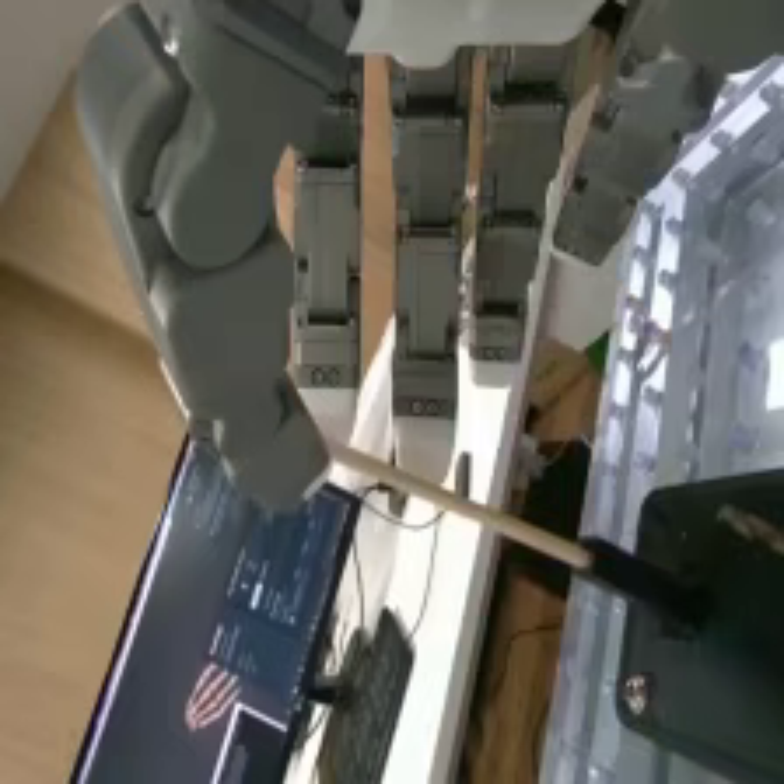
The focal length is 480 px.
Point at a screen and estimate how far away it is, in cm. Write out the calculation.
Pixel: (201, 614)
Endpoints: (127, 610), (313, 673)
Size in pixels = √((313 − 127)² + (673 − 610)²) = 196 px
True size ≈ 32.9 cm
Depth = focal length × true size ÷ size in pixels = 480 × 32.9 ÷ 196 = 80.6 cm
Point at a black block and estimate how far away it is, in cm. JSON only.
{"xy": [726, 649], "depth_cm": 14.8}
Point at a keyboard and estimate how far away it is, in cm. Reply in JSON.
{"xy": [369, 701], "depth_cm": 69.2}
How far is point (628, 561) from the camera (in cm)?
16.0
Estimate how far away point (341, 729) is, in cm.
79.2
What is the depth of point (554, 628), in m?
1.56
